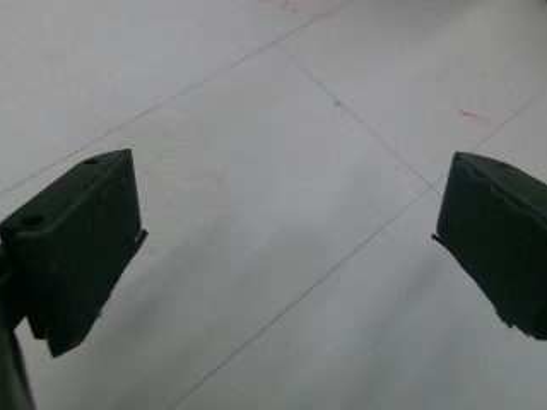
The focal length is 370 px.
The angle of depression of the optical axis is 64°.
